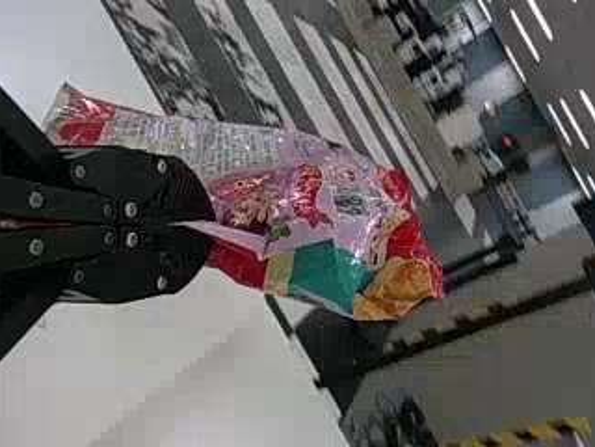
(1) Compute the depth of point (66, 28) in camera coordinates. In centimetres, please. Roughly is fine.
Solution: 47 centimetres
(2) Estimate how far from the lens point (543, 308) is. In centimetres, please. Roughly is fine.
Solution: 111 centimetres
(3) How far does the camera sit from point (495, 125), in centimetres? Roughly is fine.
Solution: 1338 centimetres
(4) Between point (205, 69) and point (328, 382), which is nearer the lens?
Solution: point (328, 382)
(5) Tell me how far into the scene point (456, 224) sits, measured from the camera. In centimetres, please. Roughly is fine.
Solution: 569 centimetres
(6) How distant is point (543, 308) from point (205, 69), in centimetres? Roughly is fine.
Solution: 194 centimetres
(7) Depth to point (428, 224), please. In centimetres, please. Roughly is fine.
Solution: 444 centimetres
